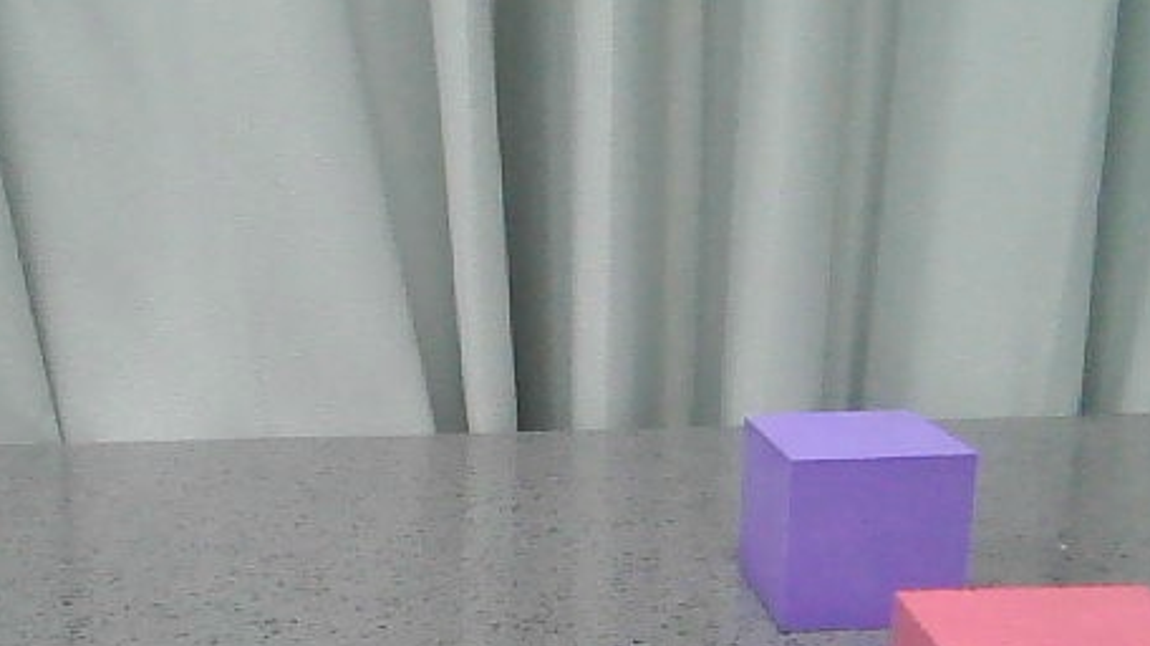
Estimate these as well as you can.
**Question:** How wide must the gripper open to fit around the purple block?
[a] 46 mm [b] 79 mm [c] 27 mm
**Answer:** b

